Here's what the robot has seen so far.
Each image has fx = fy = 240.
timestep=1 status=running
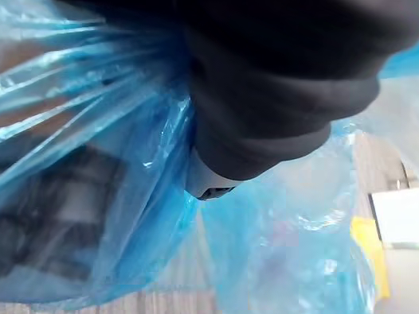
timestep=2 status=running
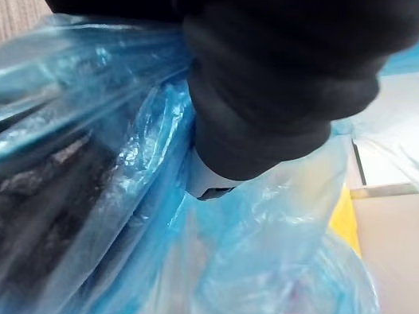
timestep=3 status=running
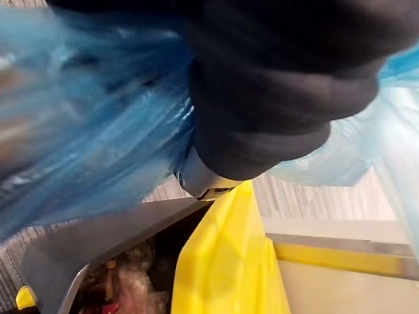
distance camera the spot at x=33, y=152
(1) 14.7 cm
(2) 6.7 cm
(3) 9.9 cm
3
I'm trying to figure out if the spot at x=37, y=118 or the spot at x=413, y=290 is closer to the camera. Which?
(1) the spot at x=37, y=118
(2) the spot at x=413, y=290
1
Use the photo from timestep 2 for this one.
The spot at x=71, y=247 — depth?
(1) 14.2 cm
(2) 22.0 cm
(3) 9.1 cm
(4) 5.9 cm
3
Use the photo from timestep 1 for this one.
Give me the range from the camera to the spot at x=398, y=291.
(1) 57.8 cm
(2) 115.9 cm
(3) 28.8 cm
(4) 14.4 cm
2
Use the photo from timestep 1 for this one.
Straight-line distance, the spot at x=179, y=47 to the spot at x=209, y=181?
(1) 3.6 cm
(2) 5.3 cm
2
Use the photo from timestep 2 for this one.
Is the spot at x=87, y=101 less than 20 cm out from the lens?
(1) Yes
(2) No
1
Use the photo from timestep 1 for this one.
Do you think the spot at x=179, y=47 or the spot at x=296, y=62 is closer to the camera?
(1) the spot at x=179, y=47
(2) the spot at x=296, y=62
2
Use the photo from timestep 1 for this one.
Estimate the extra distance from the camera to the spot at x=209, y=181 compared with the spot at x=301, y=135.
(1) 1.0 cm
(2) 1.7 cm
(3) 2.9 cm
3
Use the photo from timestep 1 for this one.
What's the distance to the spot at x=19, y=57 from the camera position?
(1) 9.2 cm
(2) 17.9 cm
1
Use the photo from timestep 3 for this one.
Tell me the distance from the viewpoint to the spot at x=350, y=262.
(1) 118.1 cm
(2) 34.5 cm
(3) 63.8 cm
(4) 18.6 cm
2
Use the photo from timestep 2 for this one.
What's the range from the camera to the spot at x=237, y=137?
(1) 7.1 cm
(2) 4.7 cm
1
